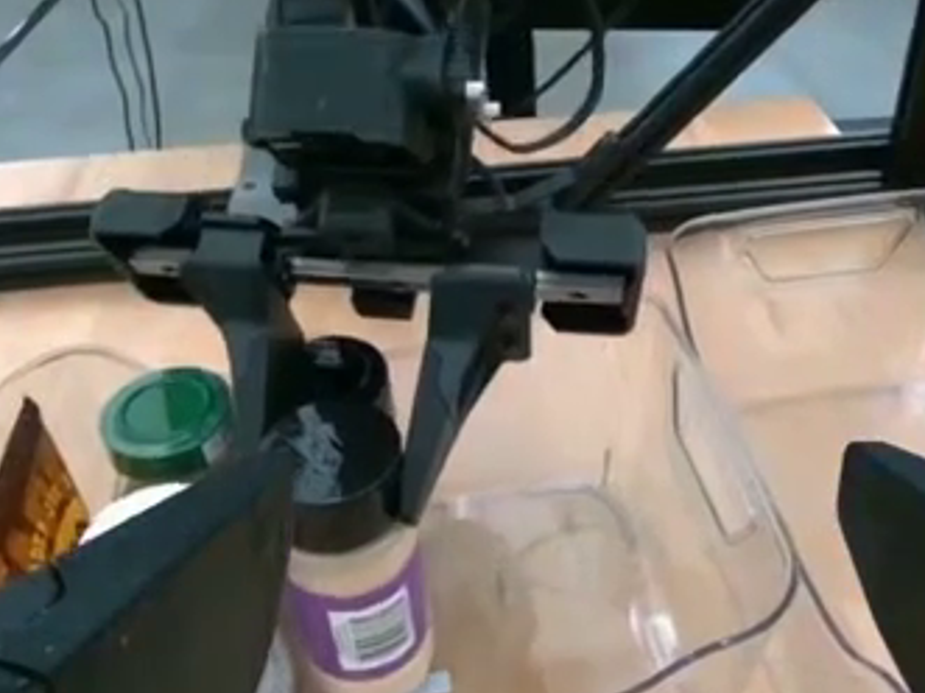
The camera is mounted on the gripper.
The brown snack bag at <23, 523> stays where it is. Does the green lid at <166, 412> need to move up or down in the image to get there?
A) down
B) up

A)

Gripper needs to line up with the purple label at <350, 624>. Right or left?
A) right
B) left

B)

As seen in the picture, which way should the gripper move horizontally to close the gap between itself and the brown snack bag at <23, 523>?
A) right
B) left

B)

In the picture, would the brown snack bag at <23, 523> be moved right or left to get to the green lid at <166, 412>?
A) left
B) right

B)

